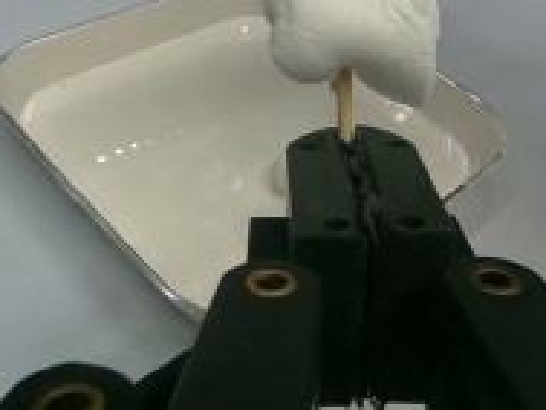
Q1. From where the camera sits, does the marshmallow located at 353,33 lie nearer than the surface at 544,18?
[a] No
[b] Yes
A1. b

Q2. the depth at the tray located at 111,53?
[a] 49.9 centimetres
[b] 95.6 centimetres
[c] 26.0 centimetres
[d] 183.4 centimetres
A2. c

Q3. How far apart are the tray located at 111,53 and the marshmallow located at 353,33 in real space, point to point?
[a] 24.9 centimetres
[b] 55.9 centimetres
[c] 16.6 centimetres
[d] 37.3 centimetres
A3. c

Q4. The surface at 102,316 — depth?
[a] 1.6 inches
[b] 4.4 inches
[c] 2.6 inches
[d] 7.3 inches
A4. d

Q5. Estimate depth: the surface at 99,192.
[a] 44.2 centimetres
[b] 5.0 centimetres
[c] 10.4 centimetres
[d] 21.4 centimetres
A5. d

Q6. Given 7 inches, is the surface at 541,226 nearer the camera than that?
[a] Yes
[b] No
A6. b

